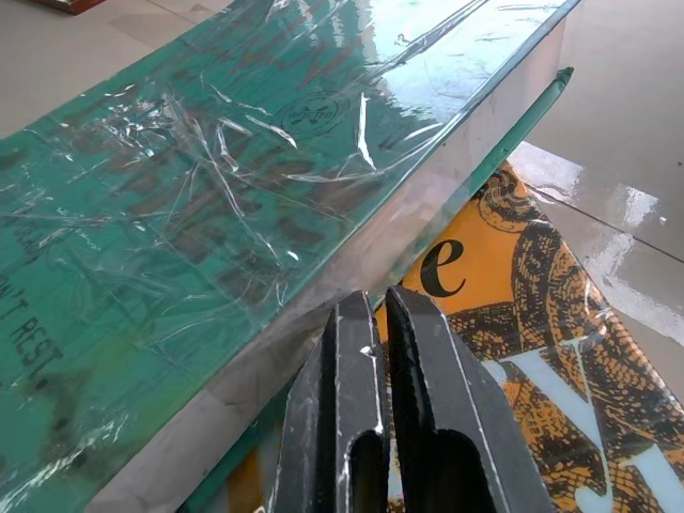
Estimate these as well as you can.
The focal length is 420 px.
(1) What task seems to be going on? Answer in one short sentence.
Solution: The gripper seems to be reaching in to pick up or move a book.
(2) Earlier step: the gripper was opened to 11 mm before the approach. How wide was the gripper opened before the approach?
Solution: 11 mm
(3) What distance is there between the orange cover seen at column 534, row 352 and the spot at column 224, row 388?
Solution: Around 7.5 cm.
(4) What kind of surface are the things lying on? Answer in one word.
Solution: Floor
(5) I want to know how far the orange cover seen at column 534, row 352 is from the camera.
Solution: Around 10.5 cm.
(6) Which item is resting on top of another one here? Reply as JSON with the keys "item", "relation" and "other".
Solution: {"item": "green book", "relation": "on", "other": "orange and black book"}
